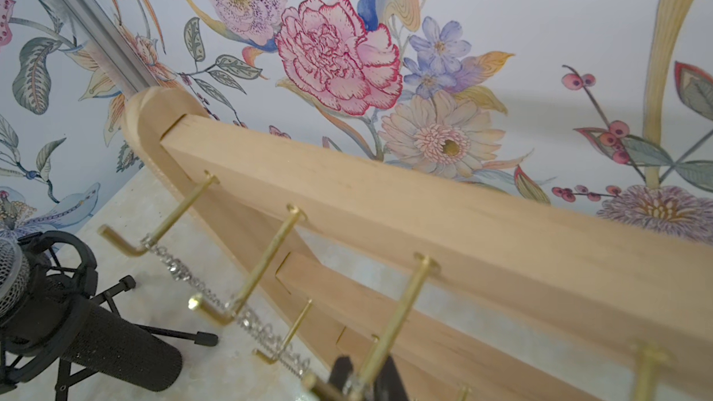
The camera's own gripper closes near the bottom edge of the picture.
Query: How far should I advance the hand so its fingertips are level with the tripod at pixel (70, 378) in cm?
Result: 17.5 centimeters
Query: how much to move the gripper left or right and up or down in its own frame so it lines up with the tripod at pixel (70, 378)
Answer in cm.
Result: left by 27.7 centimeters, then down by 24.5 centimeters
